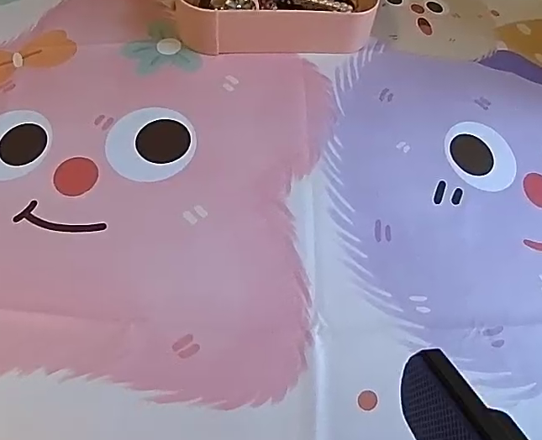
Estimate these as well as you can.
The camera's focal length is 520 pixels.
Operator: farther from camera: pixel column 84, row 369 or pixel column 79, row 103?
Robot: pixel column 79, row 103
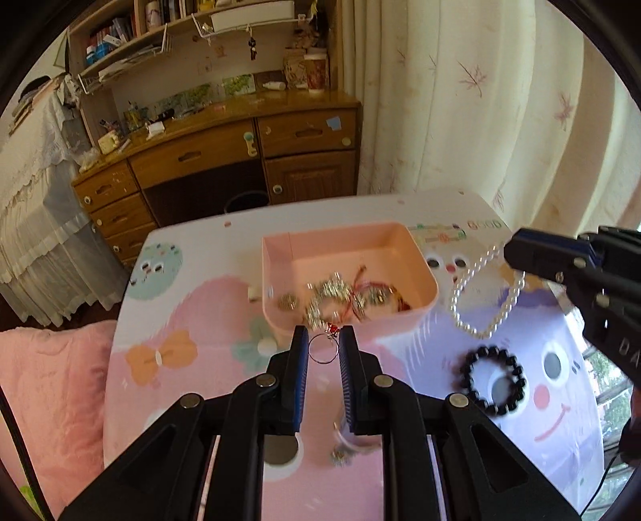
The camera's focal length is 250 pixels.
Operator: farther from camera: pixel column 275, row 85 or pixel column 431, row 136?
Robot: pixel column 275, row 85
